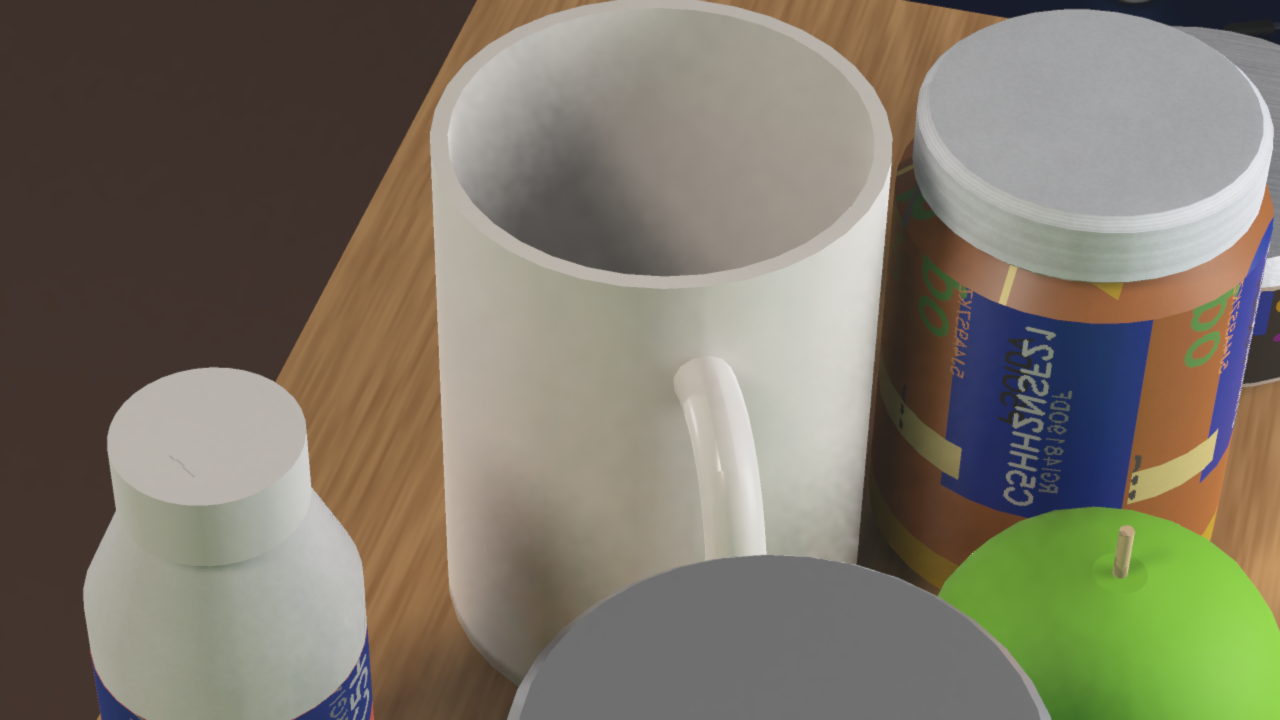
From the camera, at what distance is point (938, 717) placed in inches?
16.54

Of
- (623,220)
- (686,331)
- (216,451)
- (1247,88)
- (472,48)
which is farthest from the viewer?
(472,48)

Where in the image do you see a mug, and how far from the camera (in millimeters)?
(644, 358), 511 millimeters

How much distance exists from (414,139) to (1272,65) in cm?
18.8

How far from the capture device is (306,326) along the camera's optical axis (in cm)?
65.1

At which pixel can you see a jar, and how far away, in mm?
[1067,282], 534 mm

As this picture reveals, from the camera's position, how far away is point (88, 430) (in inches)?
90.95

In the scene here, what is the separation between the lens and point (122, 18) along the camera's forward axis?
2.68 metres

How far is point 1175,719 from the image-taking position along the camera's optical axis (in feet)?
1.67

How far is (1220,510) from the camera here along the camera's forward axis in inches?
24.22

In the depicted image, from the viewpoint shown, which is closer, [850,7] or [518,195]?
[518,195]

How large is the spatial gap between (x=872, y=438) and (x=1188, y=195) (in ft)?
0.32

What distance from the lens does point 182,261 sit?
8.040ft

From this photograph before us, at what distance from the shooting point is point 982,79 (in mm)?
551

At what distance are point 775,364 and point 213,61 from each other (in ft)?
7.12

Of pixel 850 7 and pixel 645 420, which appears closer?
pixel 645 420

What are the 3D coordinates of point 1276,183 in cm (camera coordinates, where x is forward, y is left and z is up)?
(63.4, -12.9, 3.6)

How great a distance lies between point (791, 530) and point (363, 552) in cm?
9.7

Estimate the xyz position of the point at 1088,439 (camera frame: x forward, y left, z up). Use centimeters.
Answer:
(55.3, -7.9, -1.4)
